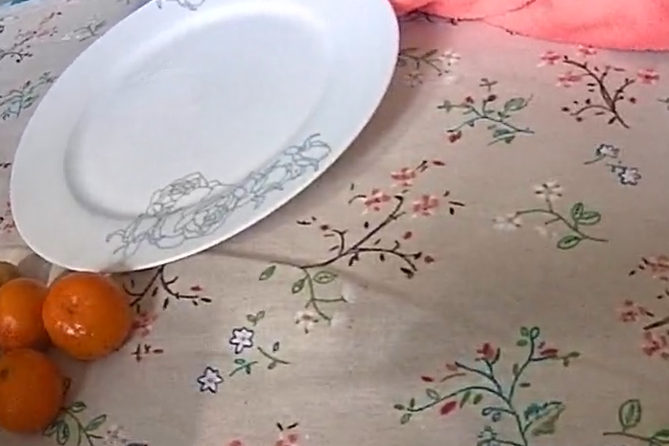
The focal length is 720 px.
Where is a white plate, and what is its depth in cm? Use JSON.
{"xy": [207, 106], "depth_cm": 32.5}
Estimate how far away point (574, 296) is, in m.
0.231
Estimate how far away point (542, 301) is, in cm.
23.3
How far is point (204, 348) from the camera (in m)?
0.251
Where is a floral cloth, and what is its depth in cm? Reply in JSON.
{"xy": [378, 396], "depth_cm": 22.6}
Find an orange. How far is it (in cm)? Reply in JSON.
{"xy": [85, 314], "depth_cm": 24.2}
